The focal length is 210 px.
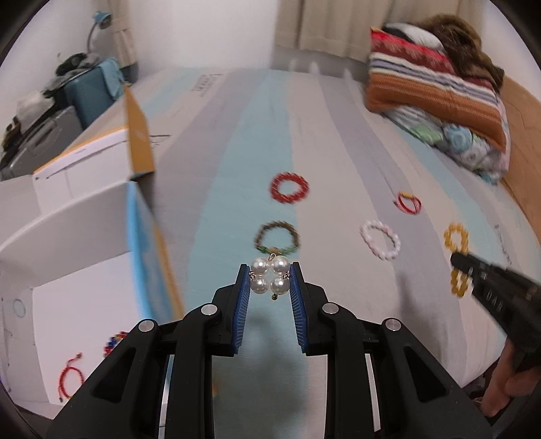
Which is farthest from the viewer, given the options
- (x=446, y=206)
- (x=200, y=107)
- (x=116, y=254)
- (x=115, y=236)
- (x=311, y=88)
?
(x=311, y=88)

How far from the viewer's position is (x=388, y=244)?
0.993 feet

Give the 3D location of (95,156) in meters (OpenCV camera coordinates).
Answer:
(-0.376, -0.142, 0.316)

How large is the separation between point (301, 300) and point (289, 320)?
16.6 cm

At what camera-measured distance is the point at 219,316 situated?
2.90 inches

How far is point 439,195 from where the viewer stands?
412 mm

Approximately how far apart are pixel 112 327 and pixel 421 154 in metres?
0.91

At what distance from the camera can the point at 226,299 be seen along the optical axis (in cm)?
8.6

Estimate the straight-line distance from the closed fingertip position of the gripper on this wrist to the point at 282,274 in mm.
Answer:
16

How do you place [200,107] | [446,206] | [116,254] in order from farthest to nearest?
[200,107] > [446,206] > [116,254]

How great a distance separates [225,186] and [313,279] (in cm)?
21.9

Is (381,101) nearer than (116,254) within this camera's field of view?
No

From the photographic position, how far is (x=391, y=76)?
0.56 m

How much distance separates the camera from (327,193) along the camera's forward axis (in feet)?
1.22

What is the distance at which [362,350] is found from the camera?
0.05 m

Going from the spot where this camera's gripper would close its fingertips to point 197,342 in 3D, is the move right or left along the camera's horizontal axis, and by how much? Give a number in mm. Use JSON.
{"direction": "left", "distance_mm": 23}

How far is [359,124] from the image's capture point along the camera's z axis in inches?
24.24

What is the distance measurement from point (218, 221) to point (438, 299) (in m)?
0.39

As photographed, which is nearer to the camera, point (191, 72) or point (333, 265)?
point (333, 265)

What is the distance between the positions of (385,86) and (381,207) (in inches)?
23.95

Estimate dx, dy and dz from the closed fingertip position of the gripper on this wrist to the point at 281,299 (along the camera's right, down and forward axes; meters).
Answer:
(0.016, 0.060, 0.115)

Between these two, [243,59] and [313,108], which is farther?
[243,59]

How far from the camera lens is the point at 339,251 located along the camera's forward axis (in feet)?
0.96

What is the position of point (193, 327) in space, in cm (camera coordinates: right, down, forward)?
(-2.7, 3.8, 6.5)

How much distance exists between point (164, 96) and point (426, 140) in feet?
3.68

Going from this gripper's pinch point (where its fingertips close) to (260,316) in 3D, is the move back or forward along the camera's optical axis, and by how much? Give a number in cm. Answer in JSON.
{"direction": "forward", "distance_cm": 10.0}

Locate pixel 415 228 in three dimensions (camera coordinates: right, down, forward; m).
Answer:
(0.283, 0.011, 0.332)
